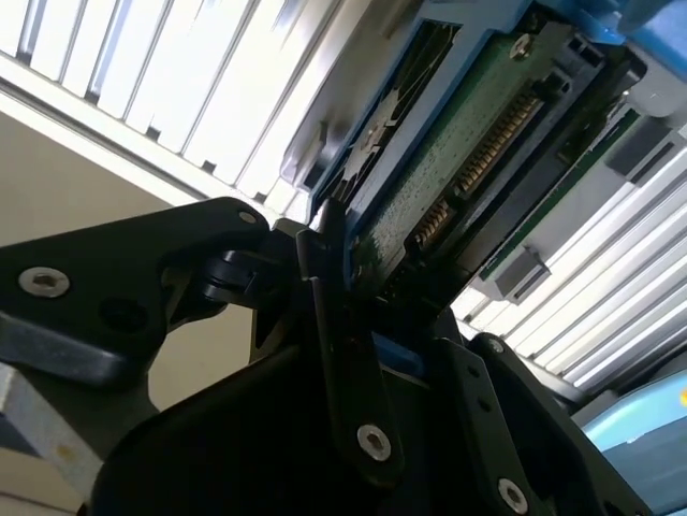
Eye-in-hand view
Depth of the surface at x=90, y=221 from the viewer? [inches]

13.0 in.

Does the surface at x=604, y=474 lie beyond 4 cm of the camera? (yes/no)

Yes.

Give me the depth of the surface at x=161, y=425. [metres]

0.062 m.

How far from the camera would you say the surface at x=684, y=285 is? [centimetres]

33.2 cm.

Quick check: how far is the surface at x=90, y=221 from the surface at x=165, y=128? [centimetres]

10.7 cm.

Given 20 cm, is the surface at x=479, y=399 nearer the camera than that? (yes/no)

Yes.

